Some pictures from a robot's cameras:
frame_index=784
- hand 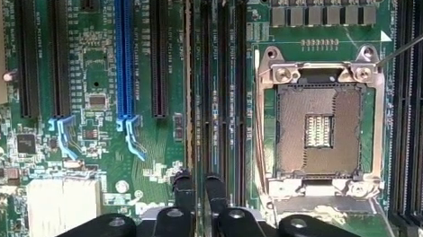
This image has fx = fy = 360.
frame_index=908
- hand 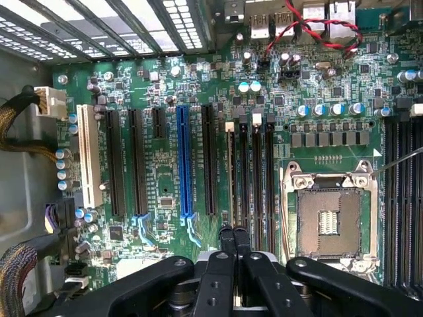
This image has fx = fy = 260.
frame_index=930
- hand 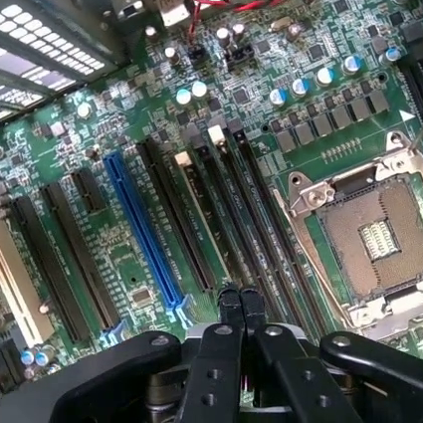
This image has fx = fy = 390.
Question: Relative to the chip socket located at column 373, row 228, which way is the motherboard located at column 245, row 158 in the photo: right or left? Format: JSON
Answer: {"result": "left"}

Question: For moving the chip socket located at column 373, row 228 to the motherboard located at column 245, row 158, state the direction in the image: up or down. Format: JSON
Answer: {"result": "up"}

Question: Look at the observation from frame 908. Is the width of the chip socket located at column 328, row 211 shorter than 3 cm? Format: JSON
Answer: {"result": false}

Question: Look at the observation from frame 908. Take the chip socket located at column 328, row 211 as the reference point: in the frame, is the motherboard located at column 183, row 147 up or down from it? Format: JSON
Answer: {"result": "up"}

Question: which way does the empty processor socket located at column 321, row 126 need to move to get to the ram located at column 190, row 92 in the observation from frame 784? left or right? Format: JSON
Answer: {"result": "left"}

